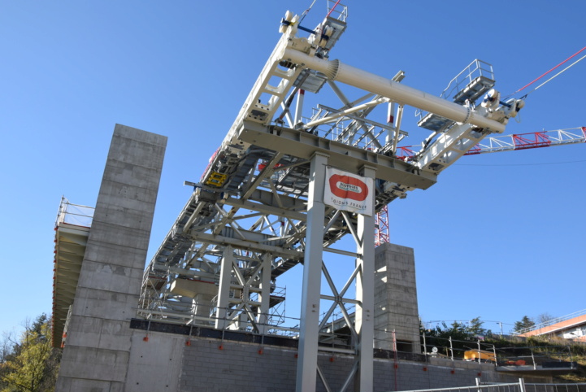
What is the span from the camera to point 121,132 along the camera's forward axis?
21245mm

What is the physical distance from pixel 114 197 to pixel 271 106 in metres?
6.80

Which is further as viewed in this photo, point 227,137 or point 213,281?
point 213,281

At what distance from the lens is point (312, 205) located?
20101 mm

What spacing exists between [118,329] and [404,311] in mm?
14736

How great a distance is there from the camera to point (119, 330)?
18.3 m

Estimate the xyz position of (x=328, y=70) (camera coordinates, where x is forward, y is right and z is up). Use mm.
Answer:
(18613, 1242, 4355)

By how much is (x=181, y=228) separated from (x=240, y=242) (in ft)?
10.6

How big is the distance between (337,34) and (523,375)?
1766 centimetres

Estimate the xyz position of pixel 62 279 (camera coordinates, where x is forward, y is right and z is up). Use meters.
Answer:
(27.21, -11.65, -4.20)

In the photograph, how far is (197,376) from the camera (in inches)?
738

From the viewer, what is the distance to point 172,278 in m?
37.2

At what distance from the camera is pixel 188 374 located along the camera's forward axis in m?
18.7

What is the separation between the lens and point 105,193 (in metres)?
20.1

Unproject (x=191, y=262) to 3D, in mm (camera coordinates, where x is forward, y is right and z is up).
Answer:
(33685, -6361, -4149)

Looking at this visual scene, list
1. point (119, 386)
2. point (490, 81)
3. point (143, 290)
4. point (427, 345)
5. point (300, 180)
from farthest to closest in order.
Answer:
1. point (143, 290)
2. point (427, 345)
3. point (300, 180)
4. point (490, 81)
5. point (119, 386)

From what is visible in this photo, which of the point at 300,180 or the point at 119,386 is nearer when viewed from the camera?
the point at 119,386

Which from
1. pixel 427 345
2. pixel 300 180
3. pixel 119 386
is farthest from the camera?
pixel 427 345

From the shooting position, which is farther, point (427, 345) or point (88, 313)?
point (427, 345)

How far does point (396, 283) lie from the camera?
27.6 meters

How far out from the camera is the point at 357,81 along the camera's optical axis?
19100mm

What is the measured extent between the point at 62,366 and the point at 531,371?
2001 centimetres

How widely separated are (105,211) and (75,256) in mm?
4943
